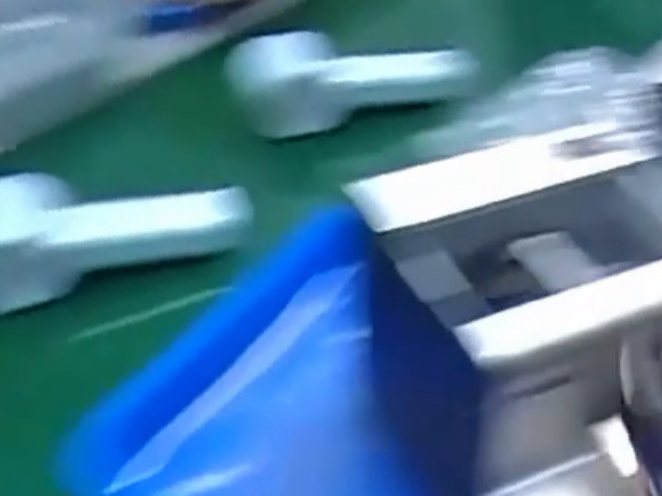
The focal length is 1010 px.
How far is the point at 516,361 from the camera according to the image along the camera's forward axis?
13.79 inches

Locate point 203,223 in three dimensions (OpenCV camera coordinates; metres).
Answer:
(-0.078, -0.016, 0.624)

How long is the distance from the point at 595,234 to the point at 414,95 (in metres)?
0.386

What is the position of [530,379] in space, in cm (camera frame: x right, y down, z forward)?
(7.1, 4.6, 35.6)

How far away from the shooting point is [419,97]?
2.592 ft

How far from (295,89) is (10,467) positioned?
1.073 ft

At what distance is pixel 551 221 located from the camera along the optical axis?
425 millimetres

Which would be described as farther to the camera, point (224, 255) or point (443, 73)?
point (443, 73)

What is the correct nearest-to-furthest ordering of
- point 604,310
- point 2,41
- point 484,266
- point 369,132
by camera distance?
point 604,310
point 484,266
point 369,132
point 2,41

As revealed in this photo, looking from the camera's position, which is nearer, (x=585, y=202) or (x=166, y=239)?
(x=585, y=202)

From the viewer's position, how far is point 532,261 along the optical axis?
423 millimetres

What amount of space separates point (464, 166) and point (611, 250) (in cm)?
7.3

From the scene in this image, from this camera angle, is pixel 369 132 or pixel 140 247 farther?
pixel 369 132

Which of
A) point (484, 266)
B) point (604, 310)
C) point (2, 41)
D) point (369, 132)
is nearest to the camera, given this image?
point (604, 310)

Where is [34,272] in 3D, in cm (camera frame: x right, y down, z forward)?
(-16.9, 1.4, 58.9)

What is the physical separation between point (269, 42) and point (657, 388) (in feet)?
1.971

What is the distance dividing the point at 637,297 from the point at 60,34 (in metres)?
0.624

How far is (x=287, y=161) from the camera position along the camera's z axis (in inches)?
30.89

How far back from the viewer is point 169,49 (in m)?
0.881

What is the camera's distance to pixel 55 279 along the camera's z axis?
0.596 m

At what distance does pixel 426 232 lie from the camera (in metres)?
0.409

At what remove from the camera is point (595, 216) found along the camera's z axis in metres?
0.428
